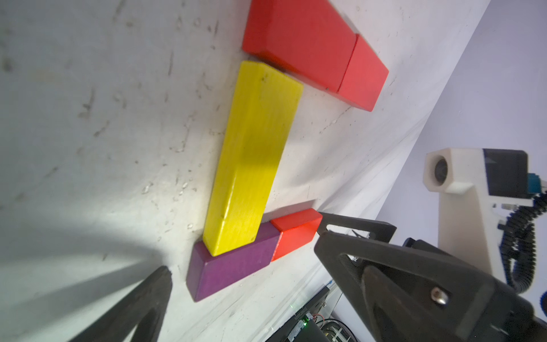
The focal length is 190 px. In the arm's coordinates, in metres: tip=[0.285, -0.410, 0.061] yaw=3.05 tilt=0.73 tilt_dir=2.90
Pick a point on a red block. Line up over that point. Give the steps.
Red block: at (297, 226)
Spot straight below the gripper: (240, 243)
Error right in the picture ≈ 0.052 m
Error up in the picture ≈ -0.025 m (measured parallel to the ground, though from here the point appears above the landing spot)
Picture right, in the arm's axes = (cos(yaw), sin(yaw)) = (cos(3.05), sin(3.05)) = (-0.996, 0.091)
Picture up, in the arm's axes = (-sin(yaw), cos(yaw)) = (-0.091, -0.996)
Move = error right × picture right + error up × picture up = 0.052 × (-0.996, 0.091) + (-0.025) × (-0.091, -0.996) = (-0.050, 0.030) m
Target = tip + move = (0.285, -0.410) + (-0.050, 0.030) = (0.235, -0.380) m
Distance to move = √((-0.050)² + 0.030²) = 0.058 m
Lined up before moving (within 0.02 m)? 0.058 ≥ 0.02, so no
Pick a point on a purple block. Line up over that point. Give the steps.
Purple block: at (213, 272)
Spot straight below the gripper: (240, 243)
Error right in the picture ≈ -0.017 m
Error up in the picture ≈ -0.010 m
Picture right, in the arm's axes = (cos(yaw), sin(yaw)) = (cos(3.05), sin(3.05)) = (-0.996, 0.091)
Picture up, in the arm's axes = (-sin(yaw), cos(yaw)) = (-0.091, -0.996)
Move = error right × picture right + error up × picture up = -0.017 × (-0.996, 0.091) + (-0.010) × (-0.091, -0.996) = (0.018, 0.008) m
Target = tip + move = (0.285, -0.410) + (0.018, 0.008) = (0.303, -0.402) m
Distance to move = √(0.018² + 0.008²) = 0.01970 m
Lined up before moving (within 0.02 m)? 0.01970 < 0.02, so yes
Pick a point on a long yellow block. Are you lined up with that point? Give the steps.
Long yellow block: at (268, 93)
Spot straight below the gripper: (240, 243)
Error right in the picture ≈ 0.020 m
Error up in the picture ≈ 0.075 m
Picture right, in the arm's axes = (cos(yaw), sin(yaw)) = (cos(3.05), sin(3.05)) = (-0.996, 0.091)
Picture up, in the arm's axes = (-sin(yaw), cos(yaw)) = (-0.091, -0.996)
Move = error right × picture right + error up × picture up = 0.020 × (-0.996, 0.091) + 0.075 × (-0.091, -0.996) = (-0.027, -0.073) m
Target = tip + move = (0.285, -0.410) + (-0.027, -0.073) = (0.258, -0.483) m
Distance to move = √((-0.027)² + (-0.073)²) = 0.078 m
Lined up (within 0.02 m)? 0.078 ≥ 0.02, so no
